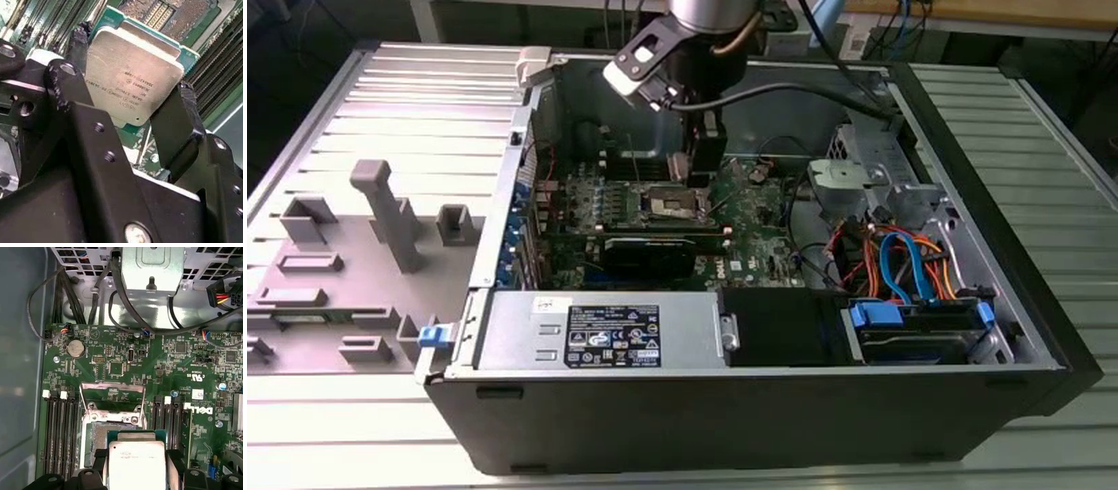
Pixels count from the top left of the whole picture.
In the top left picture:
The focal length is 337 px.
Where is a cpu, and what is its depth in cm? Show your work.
Pixel: (134, 82)
Edge pixels: (86, 51), (168, 95)
Size in pixels = sqrt((168 - 86)**2 + (95 - 51)**2) = 93 px
Actual size ~ 4.2 cm
Distance = focal length * actual size / size in pixels = 337 * 4.2 / 93 = 15.2 cm
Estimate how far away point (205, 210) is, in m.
0.091
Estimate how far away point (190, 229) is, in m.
0.082
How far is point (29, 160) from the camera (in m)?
0.104
